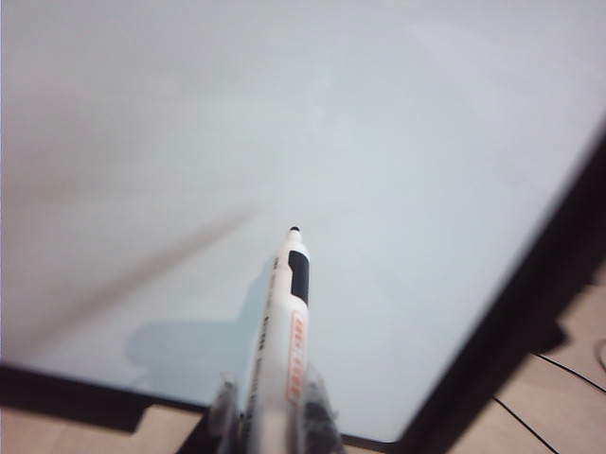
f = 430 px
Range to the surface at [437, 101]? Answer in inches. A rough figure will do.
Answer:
8
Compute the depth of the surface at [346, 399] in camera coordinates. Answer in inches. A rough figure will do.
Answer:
13
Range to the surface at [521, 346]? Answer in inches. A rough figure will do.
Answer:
11
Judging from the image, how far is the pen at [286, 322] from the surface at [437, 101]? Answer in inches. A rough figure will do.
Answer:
5
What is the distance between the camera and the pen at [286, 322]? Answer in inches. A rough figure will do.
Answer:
5
